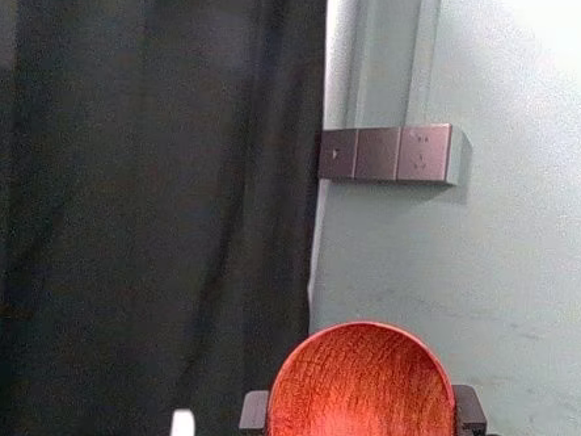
Input: quick q: the spot at pixel (156, 368) under 1 metre from the cam? True or false?
Output: True
Input: What's farther from the viewpoint: the spot at pixel (496, 376) or the spot at pixel (210, 321)?
Output: For the spot at pixel (496, 376) versus the spot at pixel (210, 321), the deeper object is the spot at pixel (210, 321).
Input: Checking: how far is the spot at pixel (156, 368) from the spot at pixel (496, 376)?
Output: The spot at pixel (496, 376) lies at a distance from the spot at pixel (156, 368) of about 0.533 metres.
